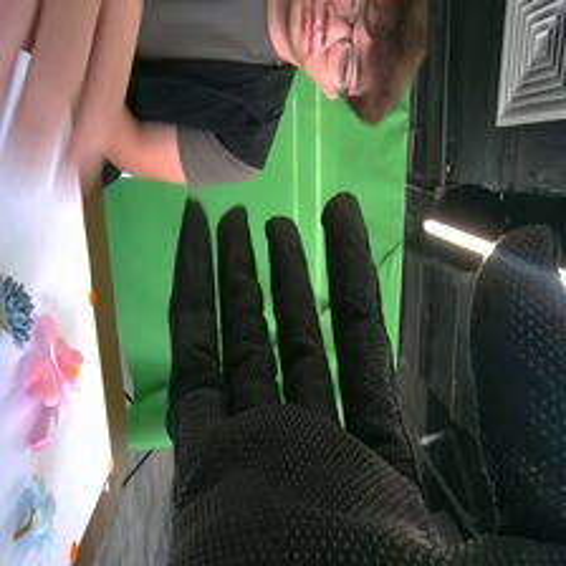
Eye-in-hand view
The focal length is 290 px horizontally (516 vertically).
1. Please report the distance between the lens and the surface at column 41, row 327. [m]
0.27
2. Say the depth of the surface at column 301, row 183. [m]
1.31
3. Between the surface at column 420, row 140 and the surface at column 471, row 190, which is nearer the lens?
surface at column 471, row 190
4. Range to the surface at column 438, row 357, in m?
2.14
